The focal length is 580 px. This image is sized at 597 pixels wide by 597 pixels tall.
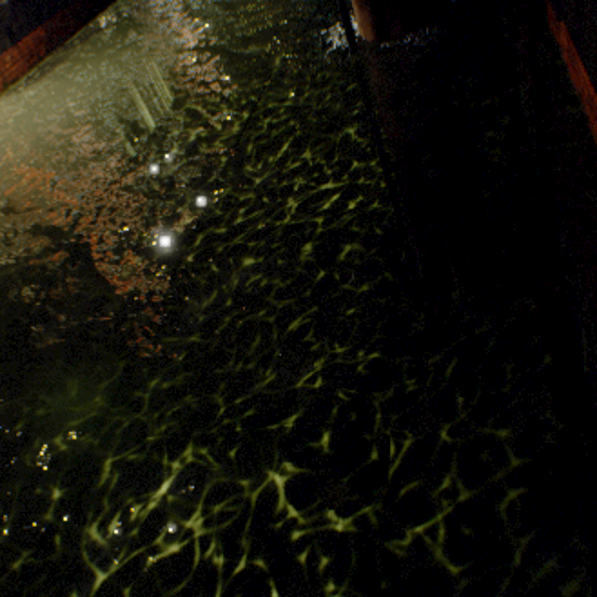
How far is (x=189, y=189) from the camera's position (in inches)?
608

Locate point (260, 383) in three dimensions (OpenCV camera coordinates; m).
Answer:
(-0.60, 1.43, 9.45)

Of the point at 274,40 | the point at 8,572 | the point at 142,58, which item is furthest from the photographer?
the point at 274,40

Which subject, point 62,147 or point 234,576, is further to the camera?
point 62,147

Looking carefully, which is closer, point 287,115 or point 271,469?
point 271,469

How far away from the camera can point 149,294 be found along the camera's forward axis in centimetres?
1225

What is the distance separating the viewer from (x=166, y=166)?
53.7ft

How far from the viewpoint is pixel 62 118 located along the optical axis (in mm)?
13921

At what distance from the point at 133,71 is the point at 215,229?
6.34 meters

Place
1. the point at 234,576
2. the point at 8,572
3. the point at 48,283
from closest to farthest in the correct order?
the point at 234,576 < the point at 8,572 < the point at 48,283

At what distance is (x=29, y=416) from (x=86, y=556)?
307cm

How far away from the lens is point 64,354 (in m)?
11.1

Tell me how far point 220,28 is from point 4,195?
13.4 meters

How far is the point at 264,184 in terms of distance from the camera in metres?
15.0

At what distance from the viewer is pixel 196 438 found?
8.80 metres

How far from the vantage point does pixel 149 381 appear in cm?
1031

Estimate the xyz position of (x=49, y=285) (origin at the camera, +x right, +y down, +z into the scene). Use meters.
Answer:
(-5.09, -0.20, 12.30)

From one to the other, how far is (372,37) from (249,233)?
21.5ft

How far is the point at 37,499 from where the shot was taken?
8.78 meters

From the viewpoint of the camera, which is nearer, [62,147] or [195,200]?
[62,147]

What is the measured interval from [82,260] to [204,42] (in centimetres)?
1304

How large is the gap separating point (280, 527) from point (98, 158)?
10.9m

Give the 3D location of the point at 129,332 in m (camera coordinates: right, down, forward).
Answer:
(-3.24, 0.72, 11.41)
